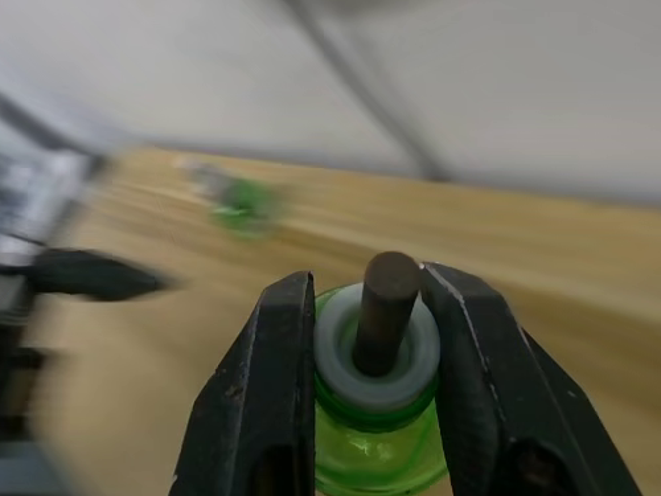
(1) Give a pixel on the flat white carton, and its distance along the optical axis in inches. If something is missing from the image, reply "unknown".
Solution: unknown
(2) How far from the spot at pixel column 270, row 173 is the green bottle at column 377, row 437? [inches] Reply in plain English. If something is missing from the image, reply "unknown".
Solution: The distance from the green bottle at column 377, row 437 to the spot at pixel column 270, row 173 is 13.6 inches.
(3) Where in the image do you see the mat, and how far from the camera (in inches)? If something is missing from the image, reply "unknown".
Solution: unknown
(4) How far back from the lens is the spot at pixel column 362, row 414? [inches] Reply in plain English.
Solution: The spot at pixel column 362, row 414 appears at a camera distance of 3.2 inches.
